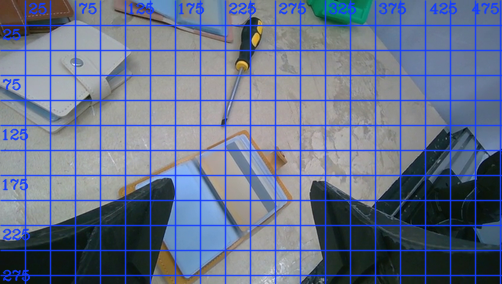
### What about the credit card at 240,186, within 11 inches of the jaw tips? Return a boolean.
True

